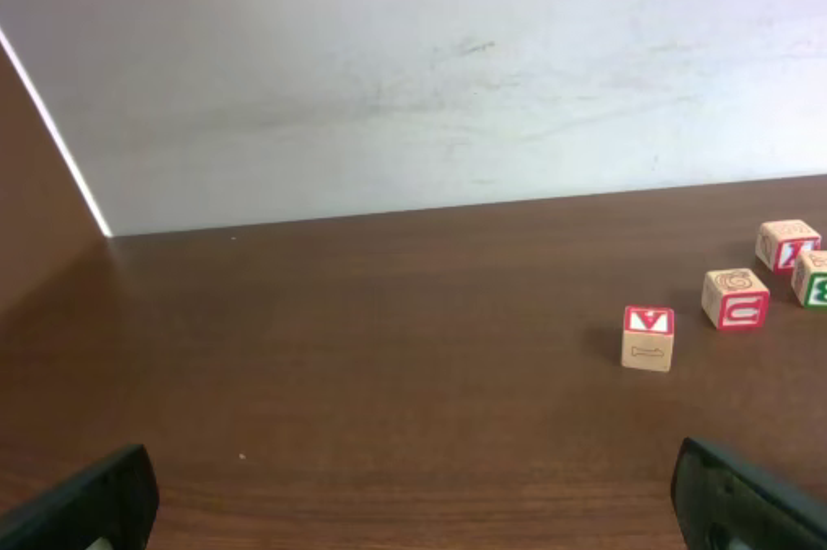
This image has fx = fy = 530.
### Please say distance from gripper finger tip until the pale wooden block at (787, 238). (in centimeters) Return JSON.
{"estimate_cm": 43}

